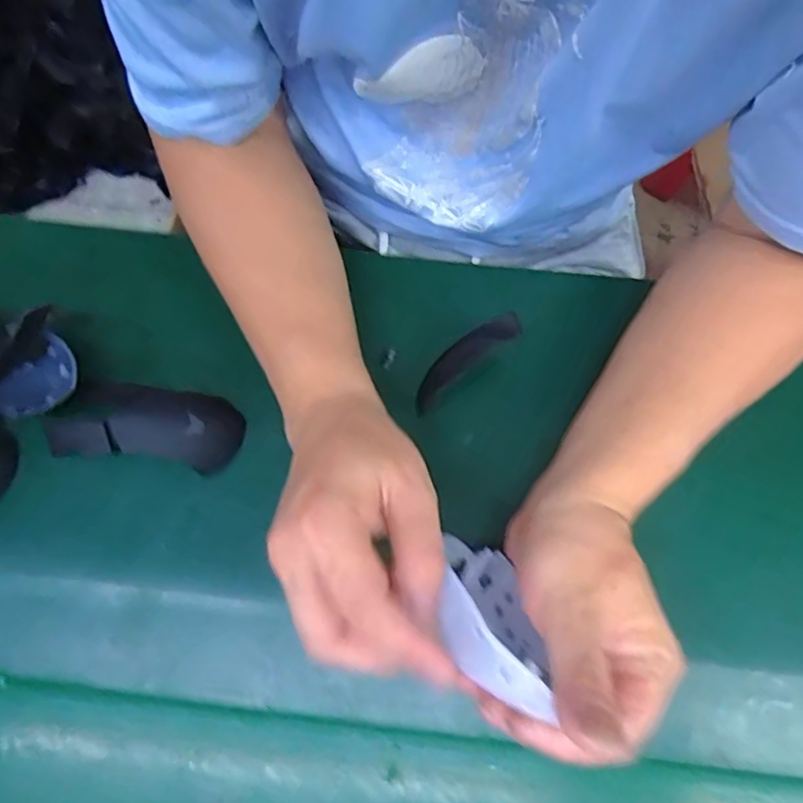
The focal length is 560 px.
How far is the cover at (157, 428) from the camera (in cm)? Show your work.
Endpoints: (46, 417), (243, 441)
Actual size ≈ 12.2 cm
Size in the image = √((243 − 46)² + (441 − 417)²) = 198 px
Depth = focal length × actual size ÷ size in the image = 560 × 12.2 ÷ 198 = 34.5 cm
